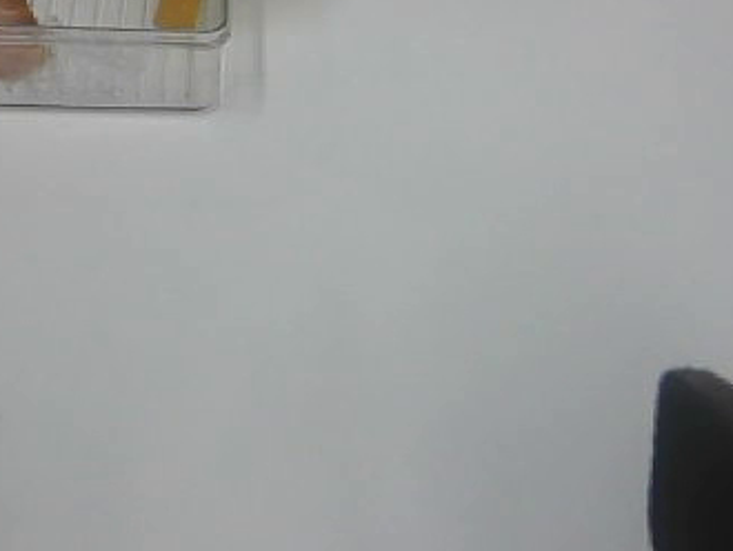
(1) Tell me the distance from the camera to pixel 680,458. Answer in centimeters. No need to be exact.
Solution: about 12 centimetres
(2) Distance of pixel 465,281 relative to pixel 309,305 (centimeters)? No need to be exact.
Solution: about 6 centimetres
(3) Are the camera and pixel 634,343 more than 90 centimetres apart?
Solution: no
(4) Tell me how far into the scene pixel 674,81 sits, measured from the camera. Answer in centimeters. No need to be exact.
Solution: about 50 centimetres
(5) Camera distance of pixel 309,305 (centimeters)? No need to be exact.
Solution: about 41 centimetres
